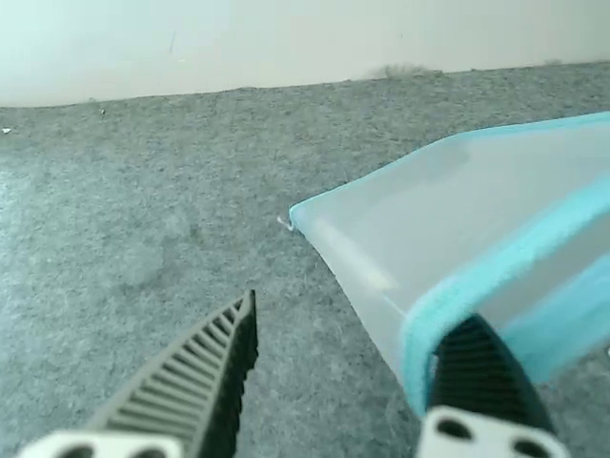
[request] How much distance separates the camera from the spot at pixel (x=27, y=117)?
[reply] Somewhere near 43.7 centimeters.
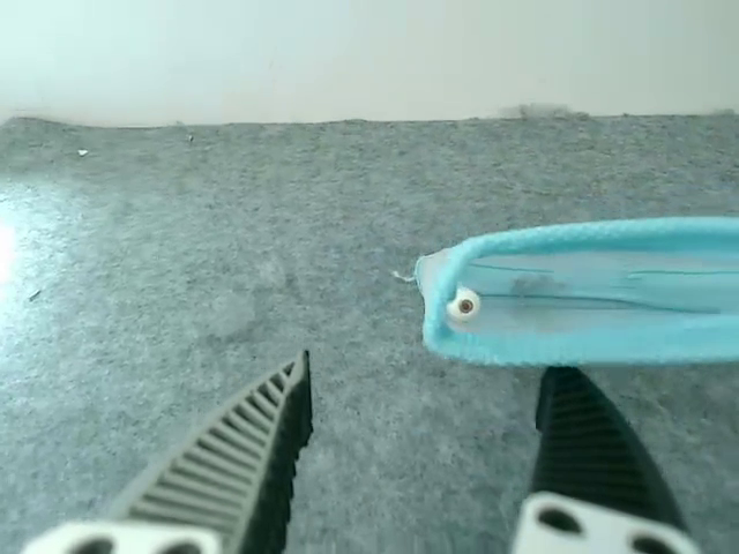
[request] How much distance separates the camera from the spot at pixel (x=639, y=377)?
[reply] Somewhere near 26.6 centimeters.
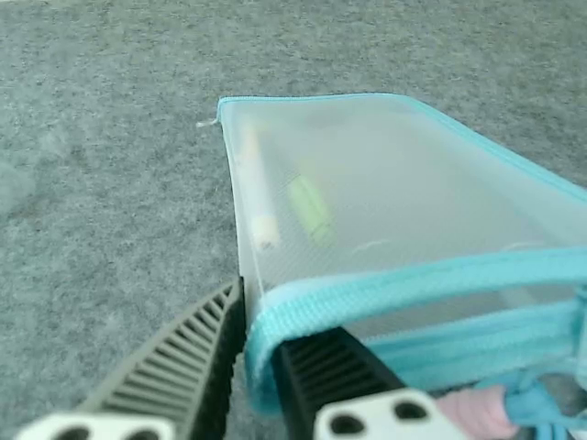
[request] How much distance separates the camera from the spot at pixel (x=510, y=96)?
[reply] Somewhere near 29.4 centimeters.
